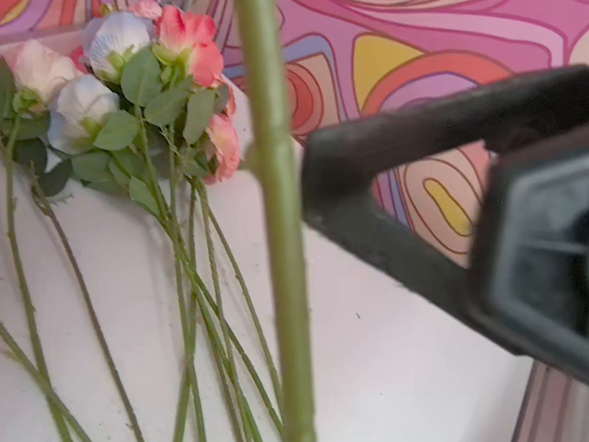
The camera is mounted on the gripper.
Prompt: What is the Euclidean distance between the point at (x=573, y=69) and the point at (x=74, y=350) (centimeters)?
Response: approx. 39 centimeters

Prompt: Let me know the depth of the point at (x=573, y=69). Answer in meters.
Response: approx. 0.12 meters

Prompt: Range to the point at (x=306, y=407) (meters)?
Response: approx. 0.06 meters

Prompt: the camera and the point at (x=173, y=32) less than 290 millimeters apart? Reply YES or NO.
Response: NO

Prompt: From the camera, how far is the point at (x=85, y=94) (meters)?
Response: approx. 0.50 meters

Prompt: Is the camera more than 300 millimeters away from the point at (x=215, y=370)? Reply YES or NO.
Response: YES

